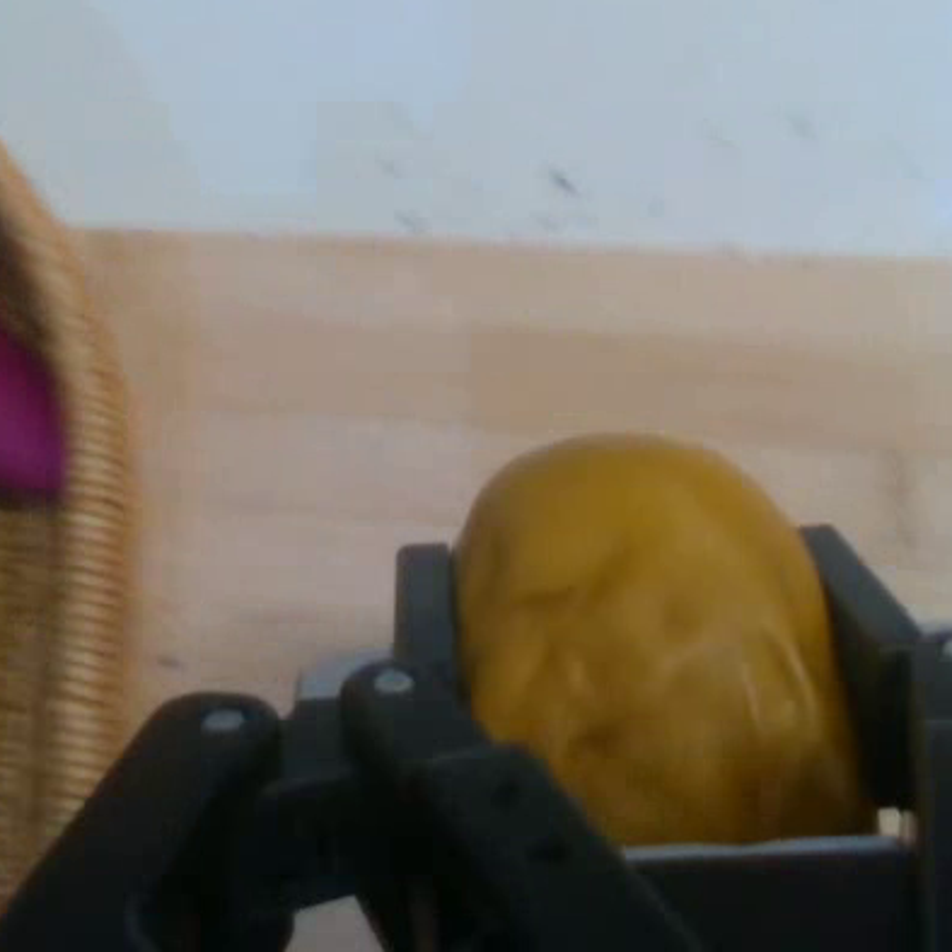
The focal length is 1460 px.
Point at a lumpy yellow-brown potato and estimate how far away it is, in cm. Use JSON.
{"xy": [641, 612], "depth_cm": 15.1}
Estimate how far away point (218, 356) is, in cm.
35.8
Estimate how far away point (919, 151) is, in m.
0.354
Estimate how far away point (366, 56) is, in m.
0.391
